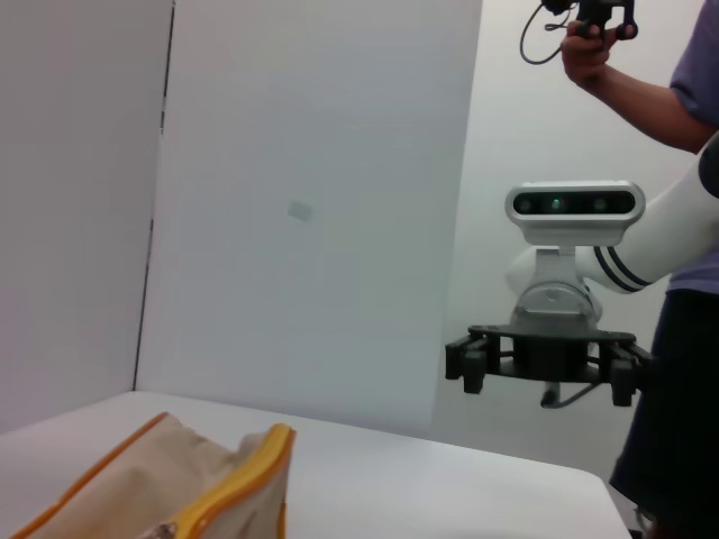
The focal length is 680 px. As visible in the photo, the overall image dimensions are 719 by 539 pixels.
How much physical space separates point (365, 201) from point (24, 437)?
454 millimetres

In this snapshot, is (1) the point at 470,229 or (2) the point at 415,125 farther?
(1) the point at 470,229

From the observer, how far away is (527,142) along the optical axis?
158.2 centimetres

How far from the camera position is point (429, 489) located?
25.44 inches

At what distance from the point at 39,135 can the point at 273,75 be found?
0.975 feet

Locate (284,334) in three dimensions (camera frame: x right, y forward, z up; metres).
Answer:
(-0.085, 0.868, -0.078)

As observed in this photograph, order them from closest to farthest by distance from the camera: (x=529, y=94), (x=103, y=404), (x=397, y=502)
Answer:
1. (x=397, y=502)
2. (x=103, y=404)
3. (x=529, y=94)

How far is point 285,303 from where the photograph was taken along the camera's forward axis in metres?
0.866

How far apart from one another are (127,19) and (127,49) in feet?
0.102

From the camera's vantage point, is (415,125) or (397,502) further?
(415,125)

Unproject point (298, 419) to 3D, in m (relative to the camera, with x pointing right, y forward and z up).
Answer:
(-0.066, 0.840, -0.180)

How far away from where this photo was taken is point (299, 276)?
862mm

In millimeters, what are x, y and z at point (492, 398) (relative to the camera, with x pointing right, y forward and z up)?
(334, 1631, -299)

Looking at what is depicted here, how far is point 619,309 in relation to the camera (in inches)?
62.23

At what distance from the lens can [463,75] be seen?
2.710ft

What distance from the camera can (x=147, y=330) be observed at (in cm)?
88.2

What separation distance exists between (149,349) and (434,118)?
464 millimetres

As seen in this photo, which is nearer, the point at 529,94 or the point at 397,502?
the point at 397,502

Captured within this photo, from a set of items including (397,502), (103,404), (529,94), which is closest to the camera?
(397,502)

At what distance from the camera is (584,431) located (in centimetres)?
160.5

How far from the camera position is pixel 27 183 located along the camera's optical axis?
64.4 cm

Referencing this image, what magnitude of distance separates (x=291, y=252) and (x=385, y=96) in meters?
0.225

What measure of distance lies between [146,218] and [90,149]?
14.6cm
